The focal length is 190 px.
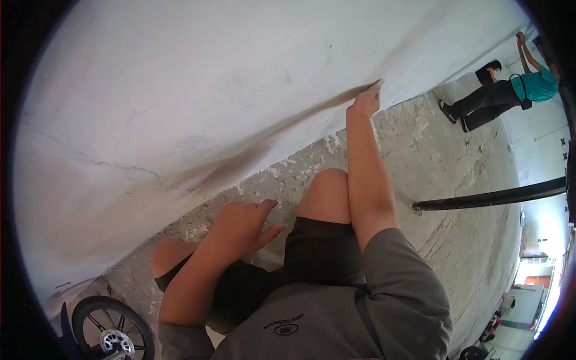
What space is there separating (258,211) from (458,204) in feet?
3.778

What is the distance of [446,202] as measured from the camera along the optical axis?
29.11 inches

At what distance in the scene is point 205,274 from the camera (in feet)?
0.777

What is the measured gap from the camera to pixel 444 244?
0.947 metres

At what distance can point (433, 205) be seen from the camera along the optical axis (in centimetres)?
74.9

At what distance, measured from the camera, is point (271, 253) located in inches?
28.51

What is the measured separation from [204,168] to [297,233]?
10.55 inches

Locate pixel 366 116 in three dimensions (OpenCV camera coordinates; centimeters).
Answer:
(15.4, -14.8, 37.8)

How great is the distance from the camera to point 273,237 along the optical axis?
0.304 m

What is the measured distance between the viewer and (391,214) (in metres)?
0.319

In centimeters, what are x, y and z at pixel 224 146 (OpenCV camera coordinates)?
(-13.7, -6.9, 32.6)

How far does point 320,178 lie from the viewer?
15.87 inches

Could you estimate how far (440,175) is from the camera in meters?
1.021

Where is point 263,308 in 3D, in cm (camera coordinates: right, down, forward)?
(-6.0, 22.3, 27.0)

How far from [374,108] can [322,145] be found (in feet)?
1.470
